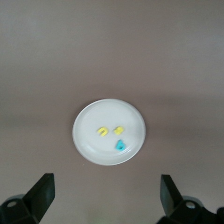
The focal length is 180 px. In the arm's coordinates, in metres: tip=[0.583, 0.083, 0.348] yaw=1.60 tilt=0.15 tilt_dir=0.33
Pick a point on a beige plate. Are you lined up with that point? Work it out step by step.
Beige plate: at (91, 140)
Where the gripper would land: (110, 102)
Offset right in the image: about -0.057 m
Offset up in the image: about -0.113 m
Image right, in the arm's axes = (cos(yaw), sin(yaw)) = (cos(1.60), sin(1.60)) = (-0.029, 1.000)
Image up, in the arm's axes = (-sin(yaw), cos(yaw)) = (-1.000, -0.029)
Move = offset right * image right + offset up * image up = -0.057 * (-0.029, 1.000) + (-0.113) * (-1.000, -0.029) = (0.115, -0.054) m
New position = tip + move = (0.583, 0.083) + (0.115, -0.054) = (0.698, 0.029) m
Length of the move = sqrt(0.115^2 + (-0.054)^2) = 0.127 m
Lined up (within 0.02 m)? 0.127 >= 0.02, so no
